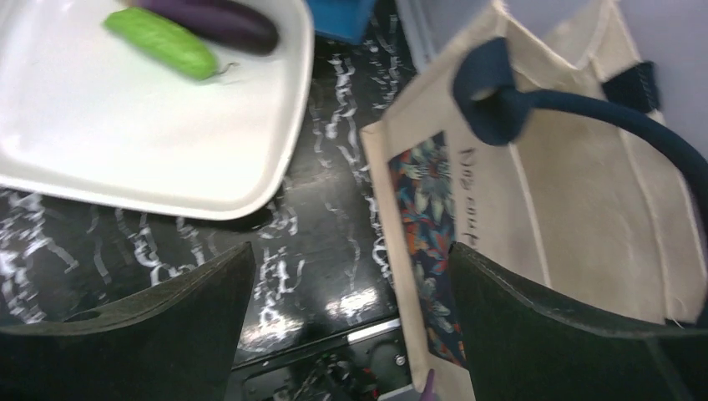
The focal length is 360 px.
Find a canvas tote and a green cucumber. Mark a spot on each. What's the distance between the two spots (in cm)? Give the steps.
Canvas tote: pixel (571, 198), depth ≈ 33.8 cm
Green cucumber: pixel (158, 37), depth ≈ 40.0 cm
Offset across the image ≈ 46.0 cm
Depth offset = 40.0 - 33.8 = 6.2 cm
Distance = sqrt(offset across the image^2 + depth offset^2) = sqrt(46.0^2 + 6.2^2) = 46.4 cm
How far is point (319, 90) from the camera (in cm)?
47.1
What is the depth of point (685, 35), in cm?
23.6
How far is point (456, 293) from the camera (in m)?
0.137
